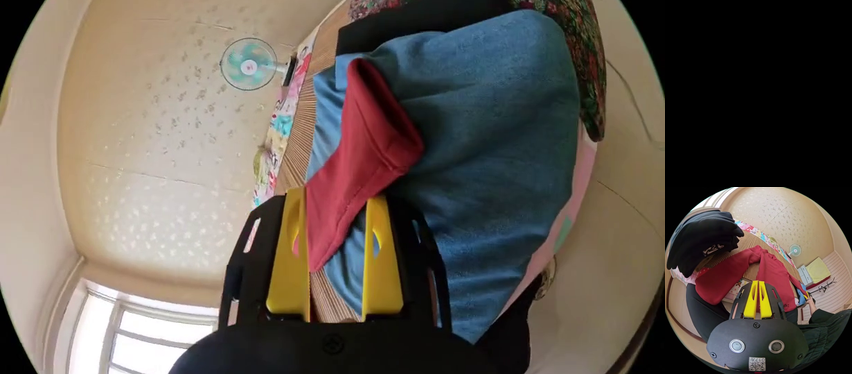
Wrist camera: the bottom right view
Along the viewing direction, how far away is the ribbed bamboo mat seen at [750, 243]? ~58.5 cm.
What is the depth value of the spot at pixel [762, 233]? ~128.6 cm.
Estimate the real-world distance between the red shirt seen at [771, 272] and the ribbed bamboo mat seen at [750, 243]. ~45.8 cm.
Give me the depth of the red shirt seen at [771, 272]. ~52.6 cm.
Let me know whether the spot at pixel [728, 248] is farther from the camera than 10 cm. Yes.
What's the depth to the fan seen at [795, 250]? ~147.5 cm.
